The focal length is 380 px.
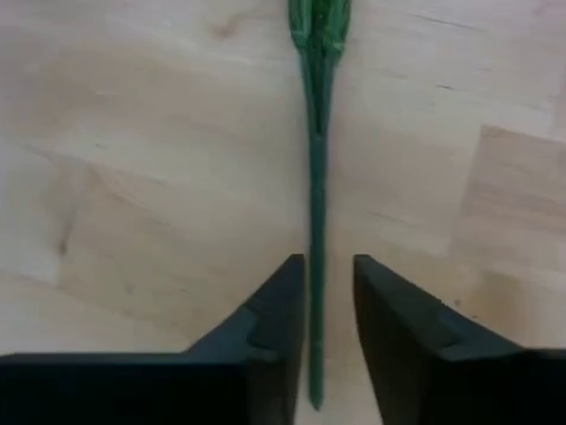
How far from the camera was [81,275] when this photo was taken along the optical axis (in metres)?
0.136

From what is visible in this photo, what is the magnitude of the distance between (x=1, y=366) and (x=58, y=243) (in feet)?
0.376

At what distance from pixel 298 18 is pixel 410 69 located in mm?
39

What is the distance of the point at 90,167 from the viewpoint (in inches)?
5.34

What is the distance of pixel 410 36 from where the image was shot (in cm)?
12.1

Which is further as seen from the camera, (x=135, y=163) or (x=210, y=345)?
(x=135, y=163)

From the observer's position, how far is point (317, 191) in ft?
0.403

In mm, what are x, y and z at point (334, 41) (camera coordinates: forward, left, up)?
(119, -16, 53)

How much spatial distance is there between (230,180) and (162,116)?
0.032m

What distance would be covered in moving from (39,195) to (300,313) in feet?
0.356

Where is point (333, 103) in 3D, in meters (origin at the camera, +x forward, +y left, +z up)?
(0.124, -0.016, 0.036)

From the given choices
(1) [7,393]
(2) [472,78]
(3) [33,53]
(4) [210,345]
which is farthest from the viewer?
(3) [33,53]

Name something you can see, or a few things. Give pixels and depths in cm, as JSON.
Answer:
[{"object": "green stem", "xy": [317, 177], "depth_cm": 12.3}]

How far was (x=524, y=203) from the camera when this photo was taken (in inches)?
4.58

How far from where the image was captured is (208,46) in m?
0.130

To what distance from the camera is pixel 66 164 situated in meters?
0.137

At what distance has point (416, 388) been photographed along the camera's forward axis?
0.064 meters

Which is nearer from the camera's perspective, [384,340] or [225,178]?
[384,340]
